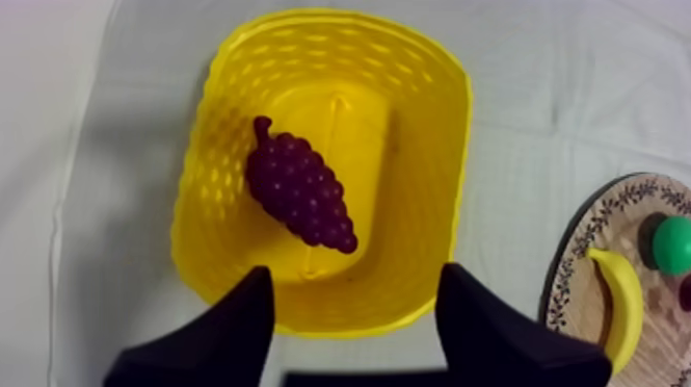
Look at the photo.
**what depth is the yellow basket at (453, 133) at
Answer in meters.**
Its depth is about 0.287 meters.

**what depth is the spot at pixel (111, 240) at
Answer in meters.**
Its depth is about 0.364 meters.

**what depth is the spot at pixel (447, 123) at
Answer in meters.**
Its depth is about 0.299 meters.

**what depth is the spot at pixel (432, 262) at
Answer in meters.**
Its depth is about 0.276 meters.

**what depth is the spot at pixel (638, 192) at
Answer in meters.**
Its depth is about 0.378 meters.

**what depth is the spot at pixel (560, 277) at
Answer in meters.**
Its depth is about 0.365 meters.

